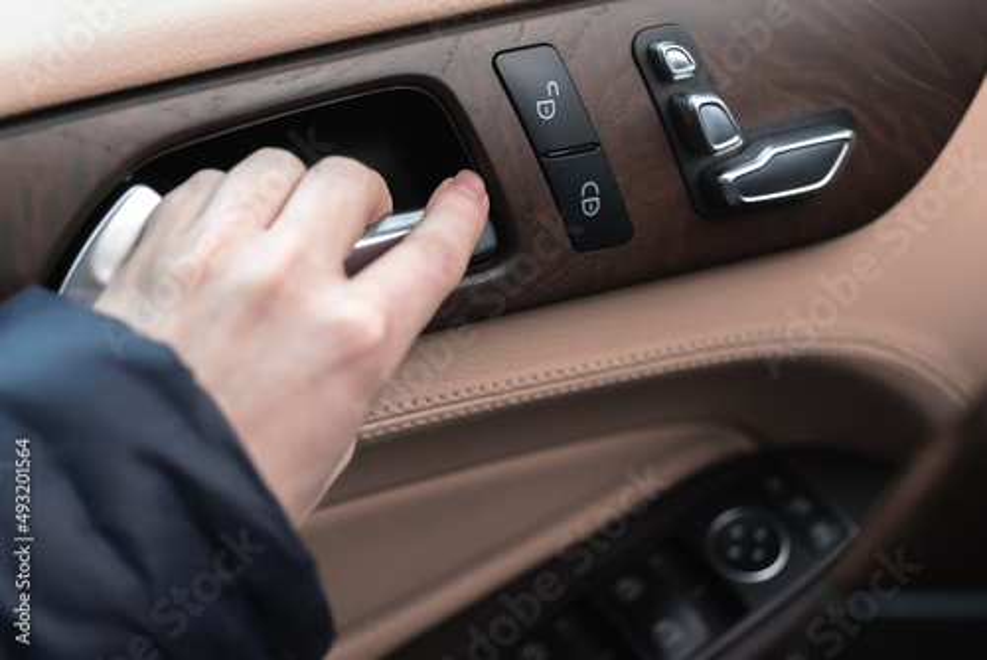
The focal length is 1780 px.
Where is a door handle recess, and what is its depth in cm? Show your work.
Pixel: (143, 208)
Edges: (79, 251), (494, 232)
Size in pixels = √((494 - 79)² + (251 - 232)²) = 415 px
True size ≈ 15.2 cm
Distance from the camera = focal length × true size / size in pixels = 1780 × 15.2 / 415 = 65.2 cm
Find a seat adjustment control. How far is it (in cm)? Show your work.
Pixel: (727, 145)
Edges: (634, 58), (820, 190)
Size in pixels = √((820 - 634)² + (190 - 58)²) = 228 px
True size ≈ 9.0 cm
Distance from the camera = focal length × true size / size in pixels = 1780 × 9.0 / 228 = 70.3 cm
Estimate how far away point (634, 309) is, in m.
0.73
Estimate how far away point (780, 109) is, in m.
0.71
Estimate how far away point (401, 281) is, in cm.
57.5
